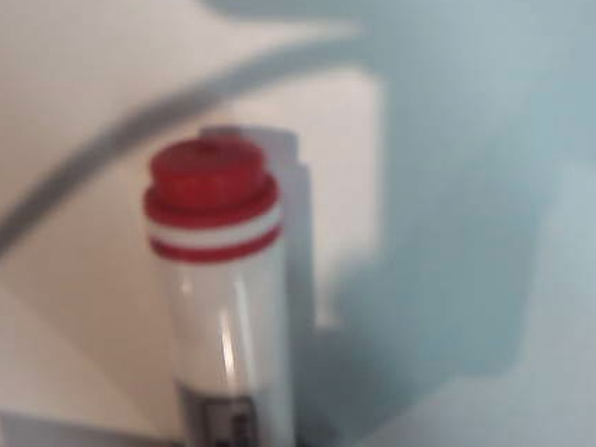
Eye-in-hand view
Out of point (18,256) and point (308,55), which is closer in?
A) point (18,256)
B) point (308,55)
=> B
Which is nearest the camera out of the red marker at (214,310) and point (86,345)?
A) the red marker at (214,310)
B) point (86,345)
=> A
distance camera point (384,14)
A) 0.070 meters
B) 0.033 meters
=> A
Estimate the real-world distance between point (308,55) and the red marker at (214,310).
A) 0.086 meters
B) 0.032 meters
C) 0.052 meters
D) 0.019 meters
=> B
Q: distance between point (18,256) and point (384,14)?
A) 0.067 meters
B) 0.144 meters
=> A
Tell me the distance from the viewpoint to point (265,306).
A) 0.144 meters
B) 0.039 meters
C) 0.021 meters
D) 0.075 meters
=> D
